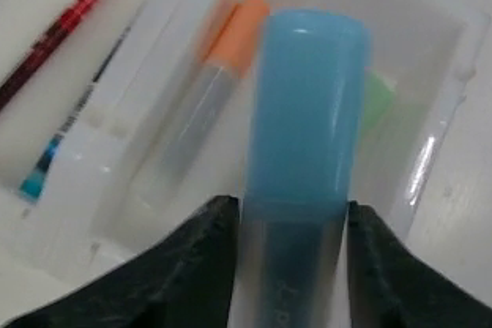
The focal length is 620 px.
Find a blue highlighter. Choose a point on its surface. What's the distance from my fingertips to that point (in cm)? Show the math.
Where the fingertips would meet: at (288, 217), depth ~ 14.9 cm
Blue highlighter: at (316, 51), depth ~ 13.1 cm
Ahead = object depth - fingertip depth = 13.1 - 14.9 = -1.8 cm
Right of the fingertips ~ 0.7 cm
Down from the fingertips ~ -3.7 cm
Straight-line distance = sqrt(ahead**2 + right**2 + down**2) = sqrt((-1.8)**2 + 0.7**2 + (-3.7)**2) = 4.2 cm
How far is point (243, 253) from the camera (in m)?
0.143
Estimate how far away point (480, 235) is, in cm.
33.2
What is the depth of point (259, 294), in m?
0.144
